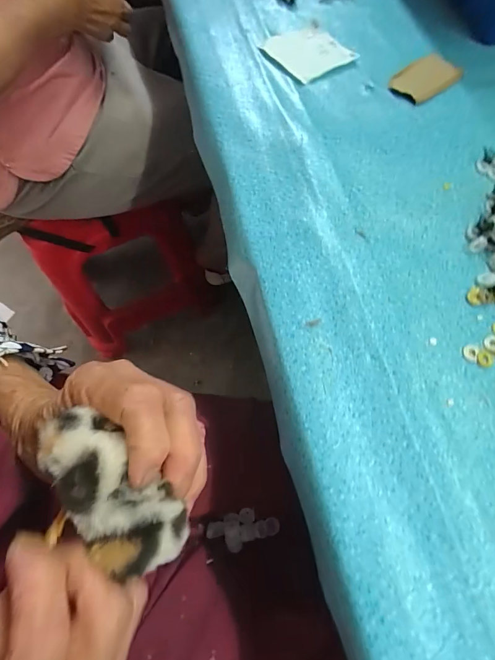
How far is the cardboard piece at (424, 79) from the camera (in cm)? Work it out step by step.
Edge pixels: (399, 96), (449, 62)
Physical size ≈ 6.1 cm
Apparent size = √((449 − 399)² + (96 − 62)²) = 60 px
Focal length ≈ 350 px
Distance from the camera = focal length × physical size / apparent size = 350 × 6.1 / 60 = 35.6 cm
